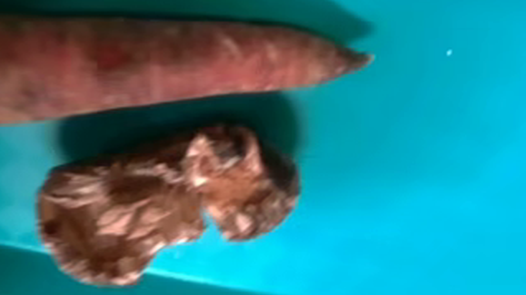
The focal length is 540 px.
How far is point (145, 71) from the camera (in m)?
0.11
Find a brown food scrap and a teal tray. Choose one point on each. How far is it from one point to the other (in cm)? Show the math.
Brown food scrap: at (124, 203), depth ≈ 13.5 cm
Teal tray: at (493, 252), depth ≈ 18.1 cm
Offset in the image plane ≈ 11.9 cm
Depth offset = 18.1 - 13.5 = 4.6 cm
Distance = sqrt(offset in the image plane^2 + depth offset^2) = sqrt(11.9^2 + 4.6^2) = 12.8 cm
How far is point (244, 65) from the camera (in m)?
0.12
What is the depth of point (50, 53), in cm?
11.0
